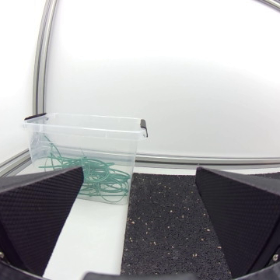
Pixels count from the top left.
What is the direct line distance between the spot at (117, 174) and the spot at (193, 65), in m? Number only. 0.459
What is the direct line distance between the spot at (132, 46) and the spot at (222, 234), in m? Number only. 0.612
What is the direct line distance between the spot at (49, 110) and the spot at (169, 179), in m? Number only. 0.509
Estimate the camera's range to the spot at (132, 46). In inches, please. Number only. 21.8
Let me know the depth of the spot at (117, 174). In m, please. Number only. 0.361
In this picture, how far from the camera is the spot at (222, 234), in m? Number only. 0.074
